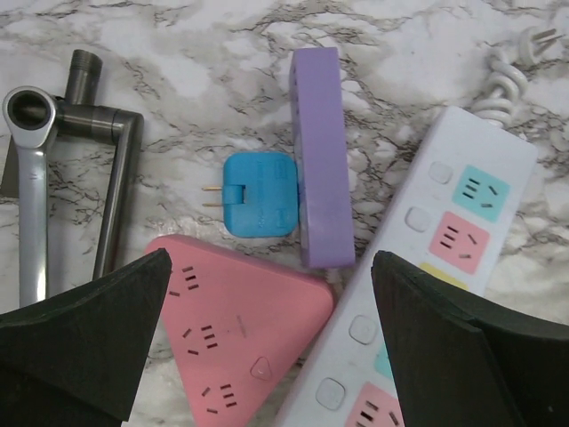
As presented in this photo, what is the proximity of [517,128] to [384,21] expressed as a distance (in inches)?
6.03

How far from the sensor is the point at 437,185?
246 mm

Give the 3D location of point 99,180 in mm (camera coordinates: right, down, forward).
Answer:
(-145, -29, 268)

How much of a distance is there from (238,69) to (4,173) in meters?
0.19

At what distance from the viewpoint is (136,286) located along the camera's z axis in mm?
120

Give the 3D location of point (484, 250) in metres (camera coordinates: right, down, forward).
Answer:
(0.133, 0.022, 0.233)

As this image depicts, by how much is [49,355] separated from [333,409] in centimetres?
16.9

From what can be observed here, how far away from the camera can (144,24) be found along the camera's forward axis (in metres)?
0.28

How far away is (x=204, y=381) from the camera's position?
23.5cm

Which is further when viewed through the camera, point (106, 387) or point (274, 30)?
point (274, 30)

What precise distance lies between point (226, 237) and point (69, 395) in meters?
0.20

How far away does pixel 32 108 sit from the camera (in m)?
0.23

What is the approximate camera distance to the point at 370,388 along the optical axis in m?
0.20

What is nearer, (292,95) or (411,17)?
(292,95)

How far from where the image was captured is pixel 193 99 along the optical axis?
0.920 ft

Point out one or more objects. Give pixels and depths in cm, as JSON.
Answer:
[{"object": "squarish blue plug", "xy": [260, 197], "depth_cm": 26.4}, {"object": "purple bar", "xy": [319, 151], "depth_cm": 23.8}]

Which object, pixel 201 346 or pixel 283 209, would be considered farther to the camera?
pixel 283 209

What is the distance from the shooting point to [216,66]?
0.28m
